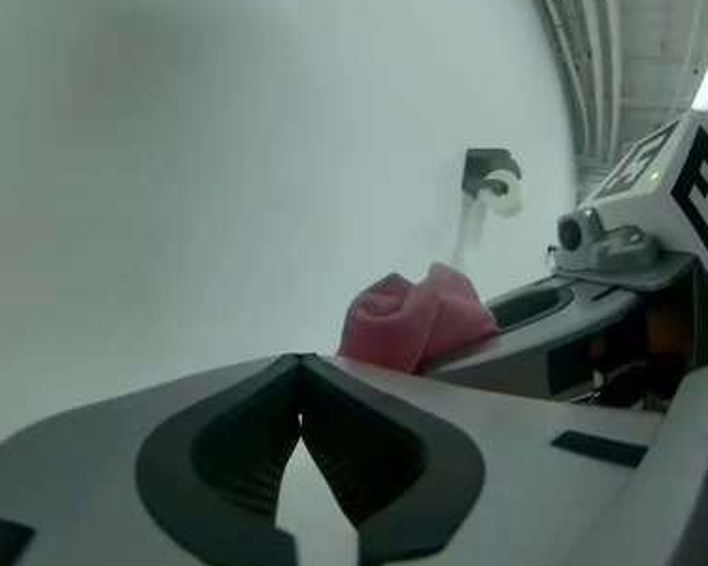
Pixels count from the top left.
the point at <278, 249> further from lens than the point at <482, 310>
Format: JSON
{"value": true}
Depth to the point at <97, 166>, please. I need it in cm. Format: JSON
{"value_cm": 16.2}
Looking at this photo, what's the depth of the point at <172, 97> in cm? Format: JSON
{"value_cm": 18.5}
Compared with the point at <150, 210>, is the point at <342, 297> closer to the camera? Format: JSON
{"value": false}
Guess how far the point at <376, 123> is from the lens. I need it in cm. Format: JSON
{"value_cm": 38.4}
